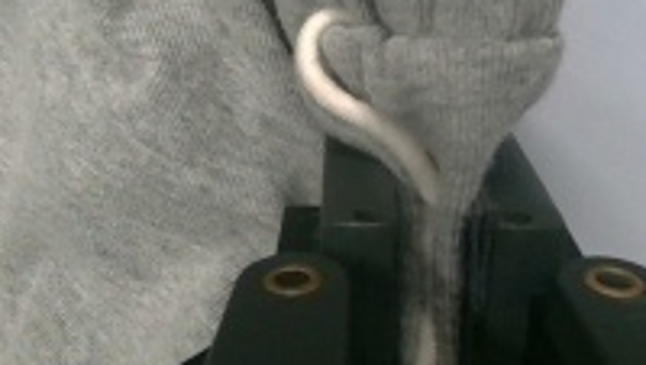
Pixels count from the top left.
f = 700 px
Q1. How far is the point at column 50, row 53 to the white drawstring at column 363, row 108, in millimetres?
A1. approx 89mm

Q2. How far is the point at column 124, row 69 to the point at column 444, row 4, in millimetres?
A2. approx 71mm

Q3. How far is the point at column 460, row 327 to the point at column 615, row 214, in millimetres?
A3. approx 75mm

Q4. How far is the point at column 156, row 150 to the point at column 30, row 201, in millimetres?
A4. approx 41mm

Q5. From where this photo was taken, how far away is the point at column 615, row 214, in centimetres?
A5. Roughly 14.8cm.

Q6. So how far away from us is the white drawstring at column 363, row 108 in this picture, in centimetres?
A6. The white drawstring at column 363, row 108 sits about 9.3cm away.

